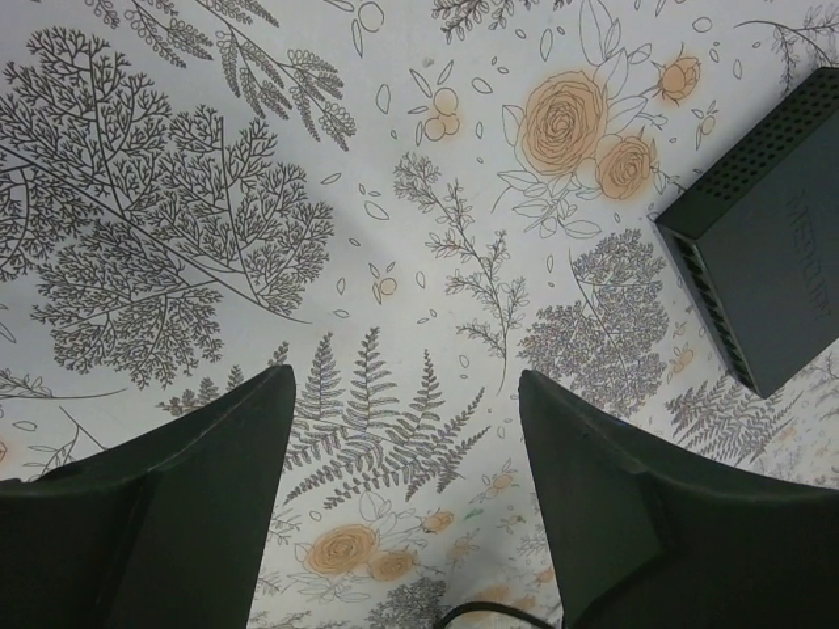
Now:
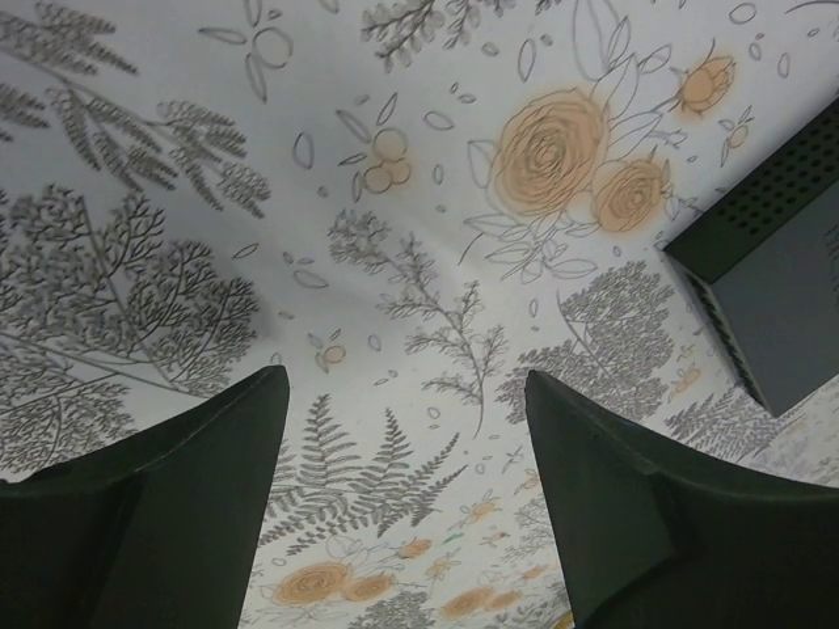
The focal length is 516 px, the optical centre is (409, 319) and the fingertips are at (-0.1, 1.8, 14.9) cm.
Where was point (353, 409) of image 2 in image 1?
[397, 346]
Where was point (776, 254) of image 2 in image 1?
[747, 218]
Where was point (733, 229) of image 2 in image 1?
[710, 198]
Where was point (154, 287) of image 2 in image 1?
[258, 202]
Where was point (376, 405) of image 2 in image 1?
[417, 345]
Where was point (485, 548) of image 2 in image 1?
[502, 533]
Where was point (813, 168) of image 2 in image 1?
[768, 149]
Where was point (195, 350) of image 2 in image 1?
[280, 266]
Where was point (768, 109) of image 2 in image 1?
[729, 104]
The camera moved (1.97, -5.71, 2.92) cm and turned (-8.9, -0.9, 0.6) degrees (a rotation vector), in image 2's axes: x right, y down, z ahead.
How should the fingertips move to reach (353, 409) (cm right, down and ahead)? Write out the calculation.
Same point in image 1: (397, 346)
Lens distortion: small
Corrected for the turn = (397, 346) rotated by (8.9, 0.9, -0.6) degrees = (405, 266)
Parallax in y = 266 − 409 = -143 px
Pixels from centre = 266 − 319 = -53 px
Depth = (focal length × move down − pixels from centre × move ahead) ÷ parallax = (516 × (-5.71) − (-53) × 2.92) ÷ (-143) = (-2946.36 − (-154.76)) ÷ (-143) = -2791.6 ÷ (-143) = 19.5 cm
Right of the camera = (x − centre x) × depth ÷ focal length = (353 − 409) × 19.5 ÷ 516 = -2.1 cm
Down from the camera = (y − centre y) × depth ÷ focal length = (409 − 319) × 19.5 ÷ 516 = 3.4 cm
Offset = (right, down, depth) − fingertips = (-2.1, 3.4, 19.5) − (-0.1, 1.8, 14.9) = (-2.0, 1.6, 4.6) cm
Between the fingers? no
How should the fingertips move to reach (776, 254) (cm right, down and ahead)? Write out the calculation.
Same point in image 1: (747, 218)
Lens distortion: small
Corrected for the turn = (747, 218) rotated by (8.9, 0.9, -0.6) degrees = (773, 126)
Parallax in y = 126 − 254 = -128 px
Pixels from centre = 126 − 319 = -193 px
Depth = (focal length × move down − pixels from centre × move ahead) ÷ parallax = (516 × (-5.71) − (-193) × 2.92) ÷ (-128) = (-2946.36 − (-563.56)) ÷ (-128) = -2382.8 ÷ (-128) = 18.6 cm
Right of the camera ≈ 13.4 cm
Down from the camera ≈ -2.4 cm
Offset = (right, down, depth) − fingertips = (13.4, -2.4, 18.6) − (-0.1, 1.8, 14.9) = (13.5, -4.2, 3.7) cm
Between the fingers? no
